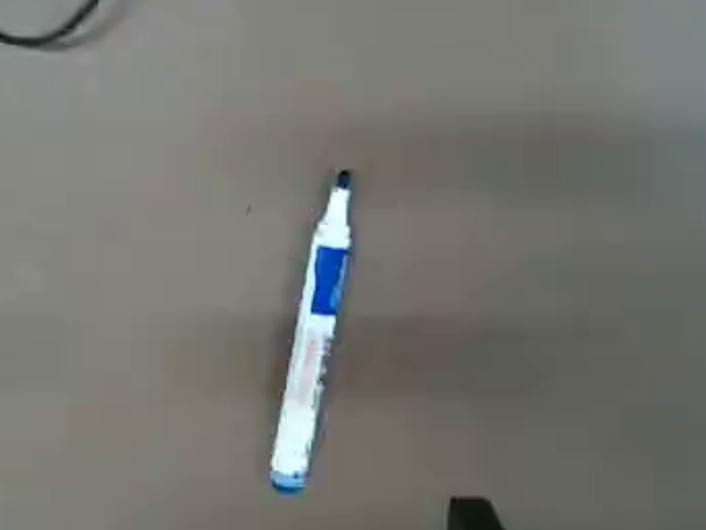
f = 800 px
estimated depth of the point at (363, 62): 12.2 inches
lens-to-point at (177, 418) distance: 13.1 inches
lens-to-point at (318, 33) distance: 12.1 inches
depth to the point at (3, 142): 11.9 inches
